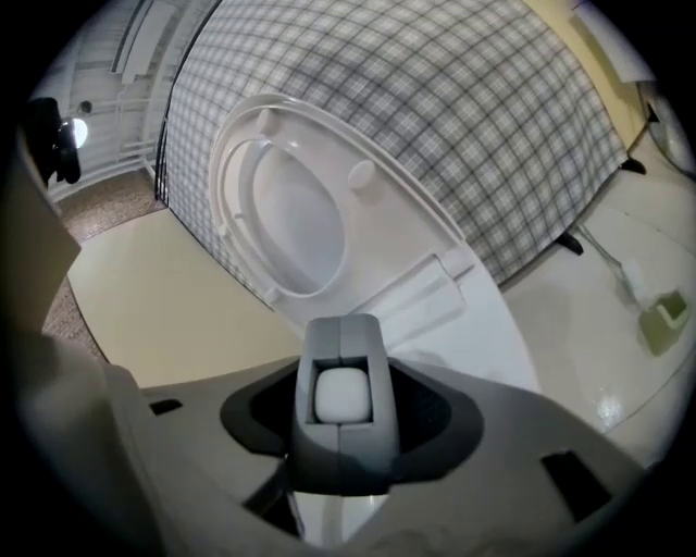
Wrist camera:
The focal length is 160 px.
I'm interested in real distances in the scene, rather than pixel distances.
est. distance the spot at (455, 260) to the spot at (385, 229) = 10 cm
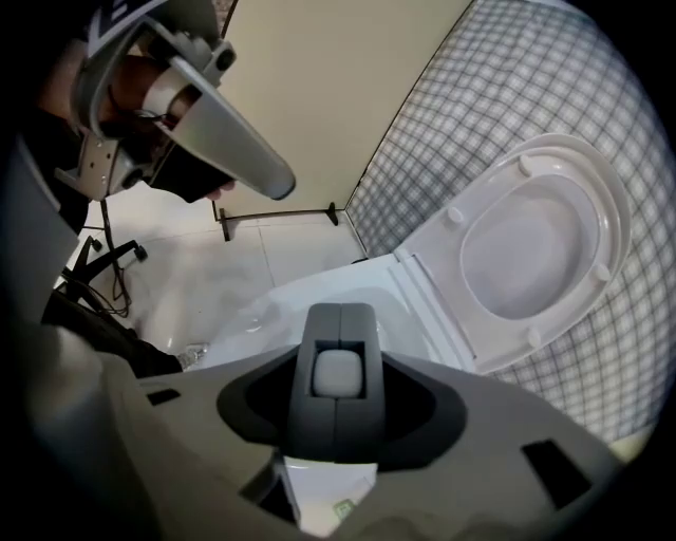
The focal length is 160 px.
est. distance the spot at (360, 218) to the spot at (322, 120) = 61 cm
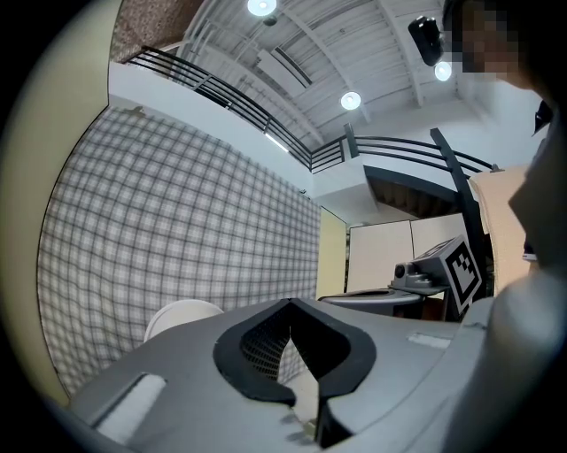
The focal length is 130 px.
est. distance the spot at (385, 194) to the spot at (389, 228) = 88 cm
